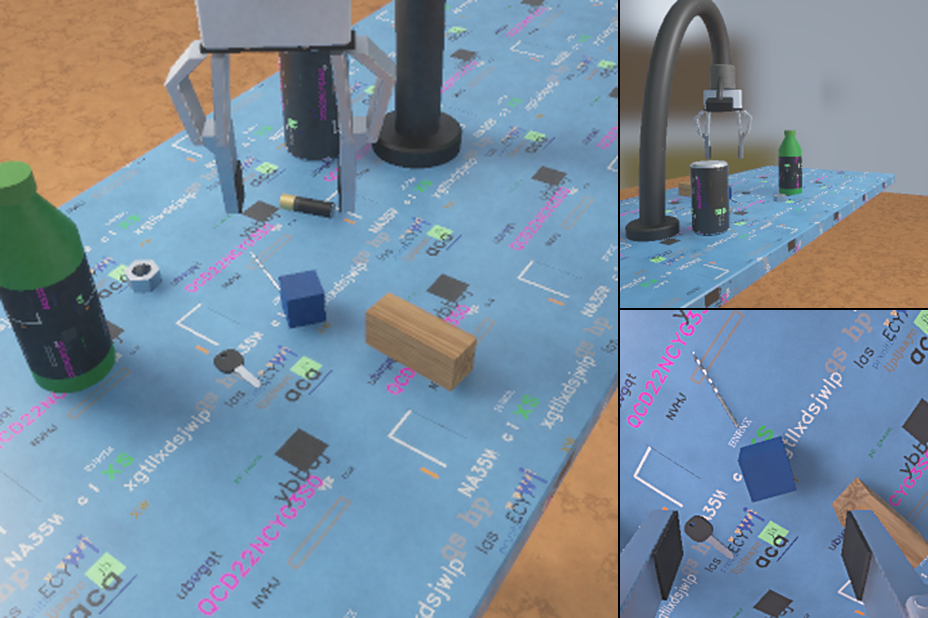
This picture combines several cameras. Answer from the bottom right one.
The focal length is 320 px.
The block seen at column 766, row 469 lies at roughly 19.7 cm from the camera.
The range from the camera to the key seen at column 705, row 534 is 24.0 cm.
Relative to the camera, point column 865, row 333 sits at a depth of 20.0 cm.
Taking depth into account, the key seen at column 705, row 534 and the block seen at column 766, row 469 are 8.2 cm apart.
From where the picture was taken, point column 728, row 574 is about 25.6 cm away.
